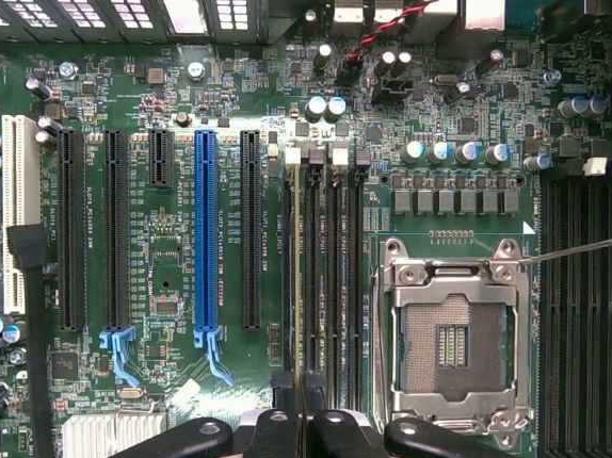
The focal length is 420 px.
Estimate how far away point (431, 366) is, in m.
0.20
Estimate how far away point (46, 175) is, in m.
0.19
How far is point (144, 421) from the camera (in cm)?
18.9
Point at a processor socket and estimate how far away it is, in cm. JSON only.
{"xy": [455, 330], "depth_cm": 19.8}
